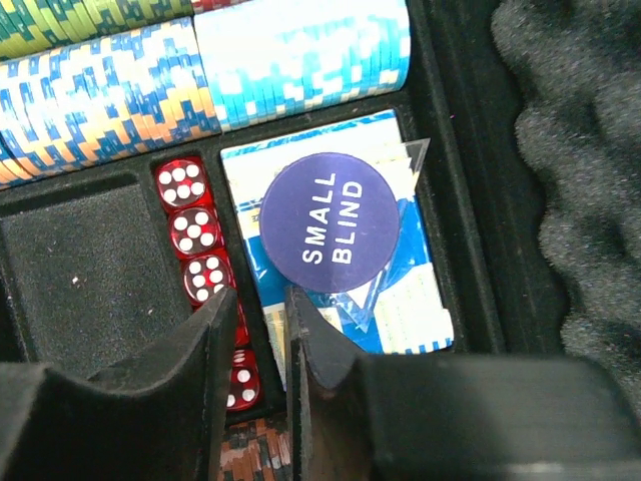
how far is the spot at (88,462) from the spot at (588,193) in real life
Measure in cm. A rough figure will do. About 15 centimeters.
what is distance between the spot at (161,139) and the spot at (191,354)
Measure in cm. A rough figure will do. About 9 centimeters.
depth from camera for the spot at (191,354)
Measure in cm. A rough figure will do. About 9 centimeters.
Is the spot at (143,371) in excess of 4.6 centimeters from the lens? Yes.
Please report the distance between the lens and the spot at (88,462). Measure in cm. A rough figure will do. About 5 centimeters.
From where this photo was taken, how far away is the spot at (161,139) (cm)? A rough figure will do. About 14 centimeters.
which one closer to camera, the spot at (438,301) or the spot at (588,193)? The spot at (588,193).
How far from the camera would you say the spot at (251,153) is (cm)? A rough figure will do. About 15 centimeters.
